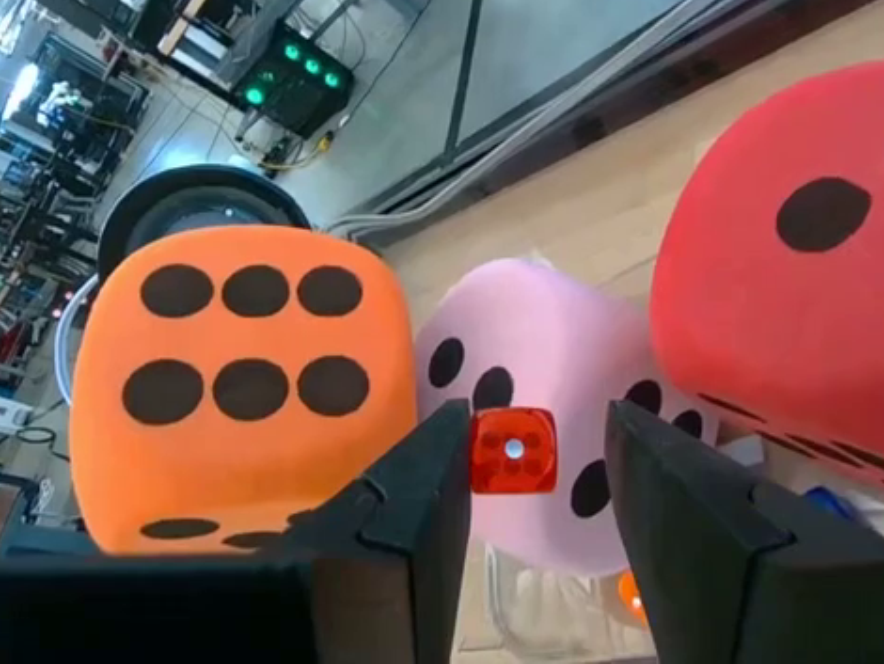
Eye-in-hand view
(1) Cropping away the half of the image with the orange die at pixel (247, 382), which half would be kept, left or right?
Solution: right
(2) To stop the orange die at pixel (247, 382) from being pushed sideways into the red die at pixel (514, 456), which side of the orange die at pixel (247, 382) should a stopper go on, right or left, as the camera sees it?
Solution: right
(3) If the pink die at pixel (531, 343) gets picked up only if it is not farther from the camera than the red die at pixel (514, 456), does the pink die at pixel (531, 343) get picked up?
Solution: no
